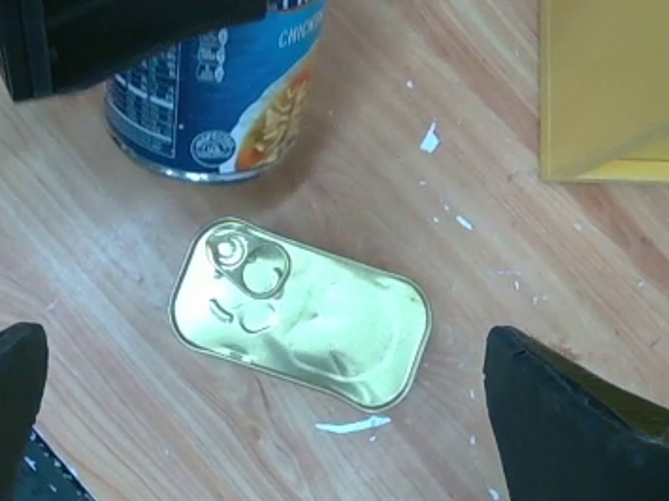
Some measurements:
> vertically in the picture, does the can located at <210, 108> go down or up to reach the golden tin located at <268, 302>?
Down
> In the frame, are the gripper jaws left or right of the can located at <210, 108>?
Right
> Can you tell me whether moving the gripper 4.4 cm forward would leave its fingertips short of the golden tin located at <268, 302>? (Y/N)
Y
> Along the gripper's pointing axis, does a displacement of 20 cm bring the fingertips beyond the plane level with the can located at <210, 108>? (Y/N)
Y
